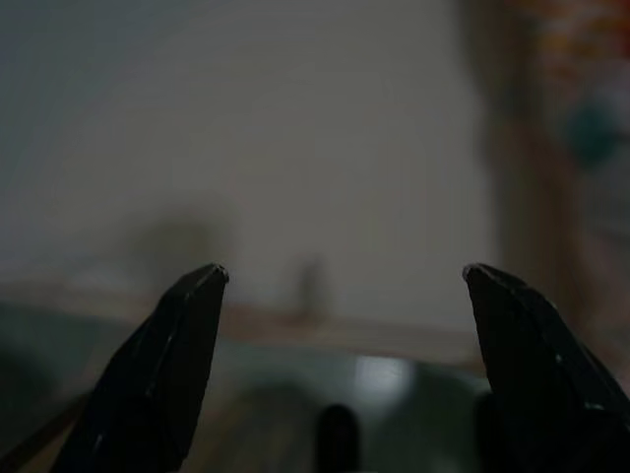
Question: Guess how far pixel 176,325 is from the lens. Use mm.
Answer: 76 mm.

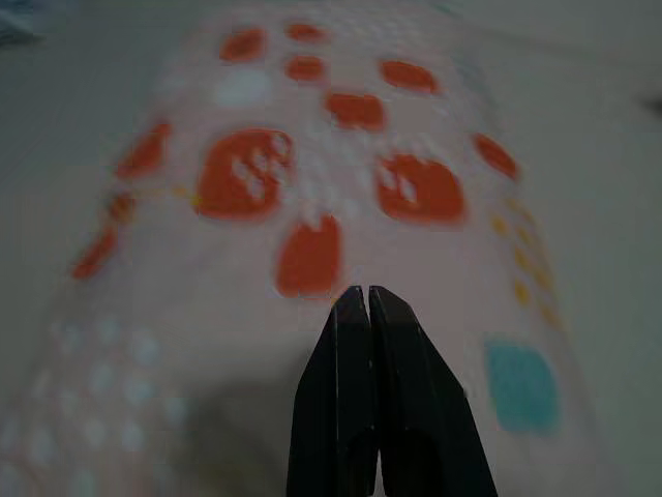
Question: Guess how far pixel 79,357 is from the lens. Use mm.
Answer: 217 mm.

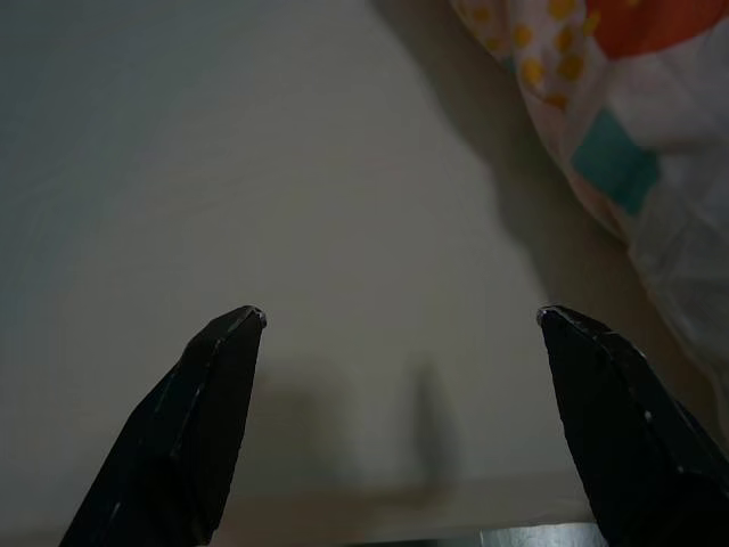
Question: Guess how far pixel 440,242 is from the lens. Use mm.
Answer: 241 mm.

